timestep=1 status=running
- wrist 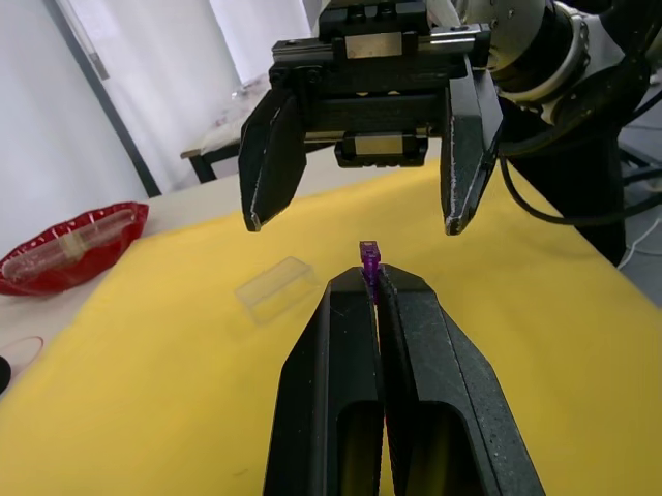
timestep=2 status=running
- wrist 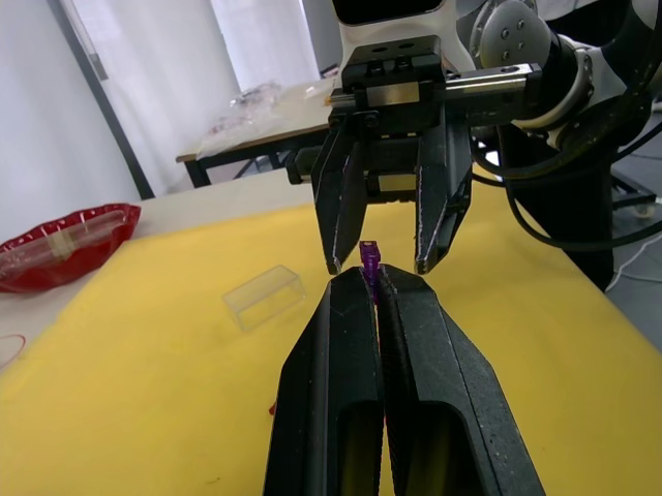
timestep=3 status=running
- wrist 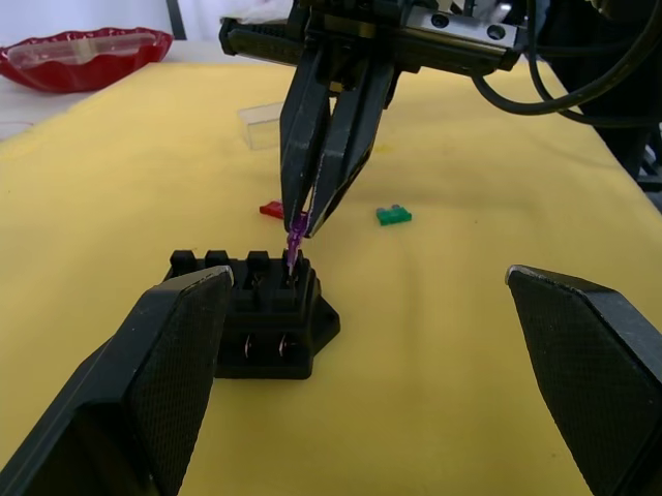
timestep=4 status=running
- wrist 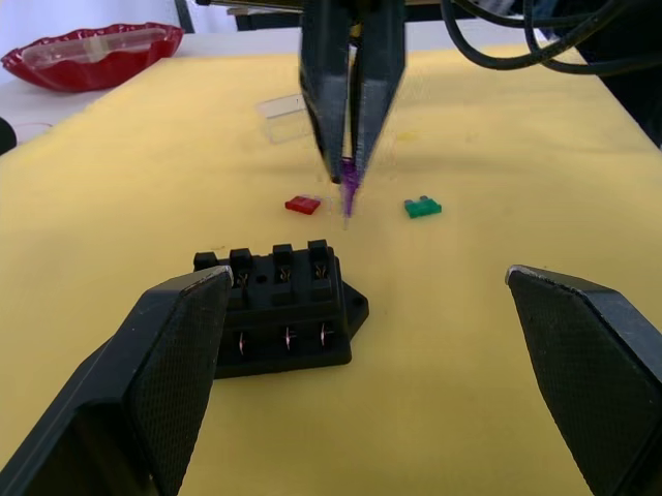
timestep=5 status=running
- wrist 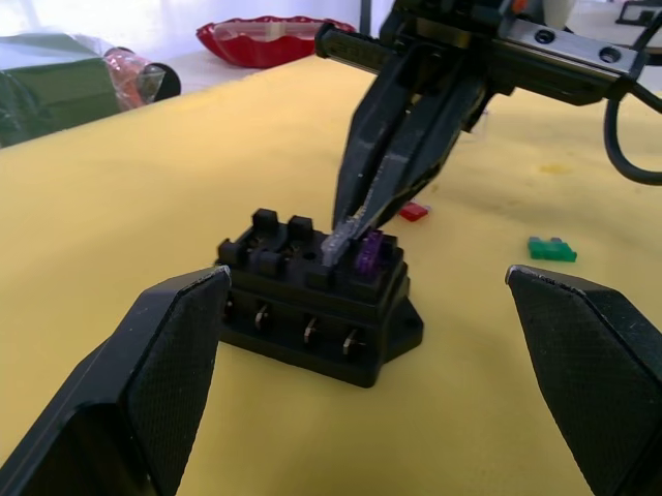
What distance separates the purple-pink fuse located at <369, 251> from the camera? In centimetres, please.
About 13.2 cm.
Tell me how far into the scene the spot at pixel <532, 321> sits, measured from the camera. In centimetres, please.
Looks like 9.2 cm.
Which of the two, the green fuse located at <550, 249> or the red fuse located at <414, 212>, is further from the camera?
The red fuse.
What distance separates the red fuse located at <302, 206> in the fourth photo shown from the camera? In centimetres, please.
The camera is 24.2 cm from the red fuse located at <302, 206> in the fourth photo shown.
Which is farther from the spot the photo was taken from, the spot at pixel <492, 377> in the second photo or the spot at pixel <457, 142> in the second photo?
The spot at pixel <457, 142> in the second photo, I'd say.
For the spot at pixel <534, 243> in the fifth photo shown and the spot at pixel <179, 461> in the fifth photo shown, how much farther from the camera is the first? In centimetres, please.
Approximately 11.6 cm.
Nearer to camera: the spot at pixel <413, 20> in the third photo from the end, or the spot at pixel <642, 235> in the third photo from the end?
Looks like the spot at pixel <413, 20> in the third photo from the end.
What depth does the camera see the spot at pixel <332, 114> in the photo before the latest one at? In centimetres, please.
The spot at pixel <332, 114> in the photo before the latest one sits about 11.7 cm away.
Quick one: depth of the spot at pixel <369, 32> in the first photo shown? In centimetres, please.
Approximately 14.6 cm.
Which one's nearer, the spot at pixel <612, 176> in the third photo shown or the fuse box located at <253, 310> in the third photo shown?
The fuse box located at <253, 310> in the third photo shown, by the look of it.
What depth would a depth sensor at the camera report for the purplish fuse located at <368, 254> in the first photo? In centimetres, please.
It's about 10.4 cm away.
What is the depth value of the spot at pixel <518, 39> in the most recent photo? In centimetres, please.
It's 13.7 cm away.
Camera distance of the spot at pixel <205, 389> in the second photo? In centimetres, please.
I'd say 29.1 cm.
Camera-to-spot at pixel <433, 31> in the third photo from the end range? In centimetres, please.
Maybe 14.7 cm.
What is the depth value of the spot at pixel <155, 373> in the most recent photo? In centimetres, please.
Roughly 6.3 cm from the viewpoint.
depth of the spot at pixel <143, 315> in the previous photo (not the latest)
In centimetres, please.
It's 6.9 cm away.
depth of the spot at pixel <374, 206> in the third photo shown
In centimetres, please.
The camera is 25.0 cm from the spot at pixel <374, 206> in the third photo shown.
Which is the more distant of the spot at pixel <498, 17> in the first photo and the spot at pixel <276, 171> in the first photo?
Probably the spot at pixel <498, 17> in the first photo.
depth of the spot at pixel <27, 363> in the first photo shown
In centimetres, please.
42.1 cm from the camera.
